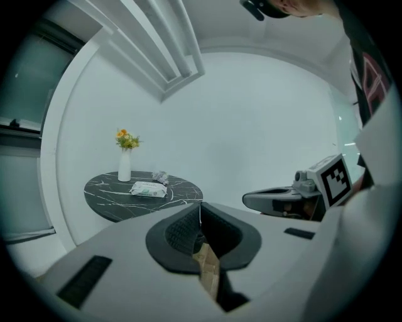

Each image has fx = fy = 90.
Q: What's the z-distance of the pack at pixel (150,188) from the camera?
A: ~46.3 cm
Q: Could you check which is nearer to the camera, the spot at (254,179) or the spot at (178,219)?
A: the spot at (178,219)
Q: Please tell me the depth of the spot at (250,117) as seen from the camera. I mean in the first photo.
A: ~80.8 cm
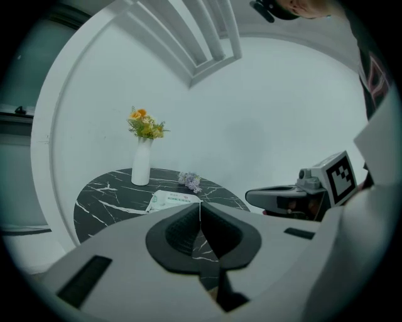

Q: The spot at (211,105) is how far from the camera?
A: ~80.3 cm
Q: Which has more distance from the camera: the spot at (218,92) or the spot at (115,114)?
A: the spot at (218,92)
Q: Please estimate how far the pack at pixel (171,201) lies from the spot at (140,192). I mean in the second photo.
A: ~18.9 cm
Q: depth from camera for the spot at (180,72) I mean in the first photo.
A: ~98.8 cm
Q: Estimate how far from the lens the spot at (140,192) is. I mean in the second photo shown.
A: ~37.1 cm
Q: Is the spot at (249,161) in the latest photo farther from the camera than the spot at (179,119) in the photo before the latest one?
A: no
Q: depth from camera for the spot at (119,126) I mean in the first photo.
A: ~67.0 cm
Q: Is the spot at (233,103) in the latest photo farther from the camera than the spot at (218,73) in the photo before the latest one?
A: no
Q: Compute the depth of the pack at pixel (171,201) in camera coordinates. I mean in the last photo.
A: ~29.5 cm
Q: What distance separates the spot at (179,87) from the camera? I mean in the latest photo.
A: ~81.3 cm
